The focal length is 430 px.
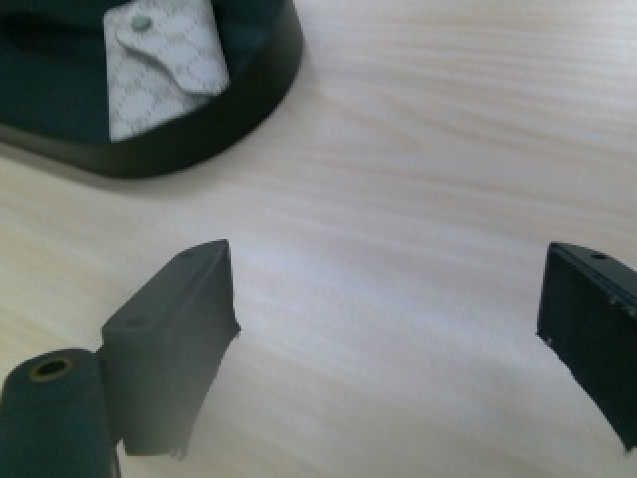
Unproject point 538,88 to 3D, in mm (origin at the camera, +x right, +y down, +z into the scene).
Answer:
(97, -66, 184)

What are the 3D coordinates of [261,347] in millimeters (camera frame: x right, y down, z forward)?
(-21, 41, 163)

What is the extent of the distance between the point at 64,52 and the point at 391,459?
297 mm

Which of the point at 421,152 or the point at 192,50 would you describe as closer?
the point at 421,152

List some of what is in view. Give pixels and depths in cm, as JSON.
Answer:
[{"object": "pouch", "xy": [160, 82], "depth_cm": 21.1}]

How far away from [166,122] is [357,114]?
0.276ft

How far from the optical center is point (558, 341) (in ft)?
0.296

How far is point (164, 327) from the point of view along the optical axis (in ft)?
0.227

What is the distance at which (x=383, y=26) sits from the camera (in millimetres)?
224

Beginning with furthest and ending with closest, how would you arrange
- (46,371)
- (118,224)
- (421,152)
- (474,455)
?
(118,224)
(421,152)
(474,455)
(46,371)

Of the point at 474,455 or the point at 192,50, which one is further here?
the point at 192,50

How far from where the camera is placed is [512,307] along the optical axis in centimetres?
14.7

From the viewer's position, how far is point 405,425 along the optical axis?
0.139 m

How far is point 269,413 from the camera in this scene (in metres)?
0.151

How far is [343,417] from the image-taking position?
14.5cm

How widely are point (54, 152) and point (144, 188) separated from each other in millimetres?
49

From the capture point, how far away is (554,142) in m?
0.171

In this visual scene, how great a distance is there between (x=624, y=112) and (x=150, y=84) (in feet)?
0.693
